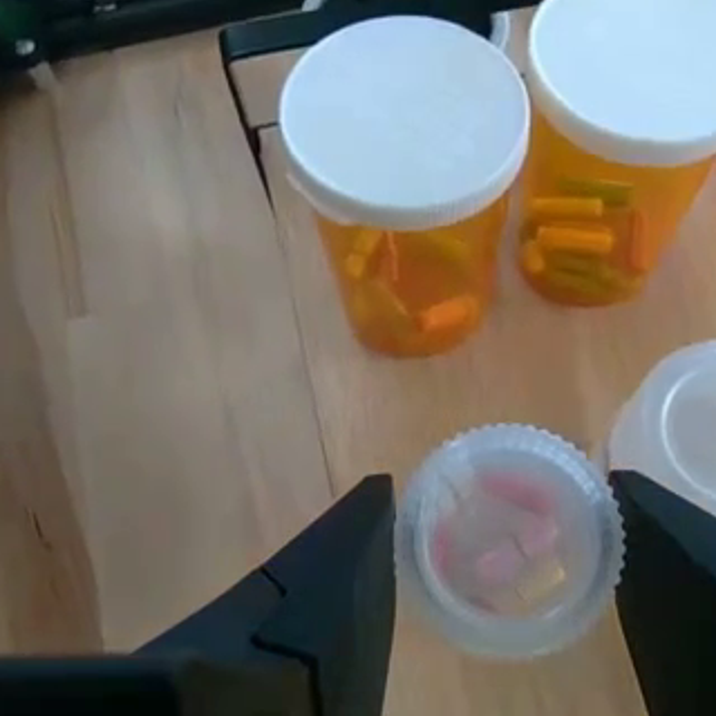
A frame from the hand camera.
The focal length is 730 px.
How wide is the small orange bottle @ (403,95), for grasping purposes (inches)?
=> That'd be about 1.5 in.
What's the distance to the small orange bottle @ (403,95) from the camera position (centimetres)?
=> I'd say 13.0 cm.
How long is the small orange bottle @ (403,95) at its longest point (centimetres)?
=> It's about 7.5 cm long.
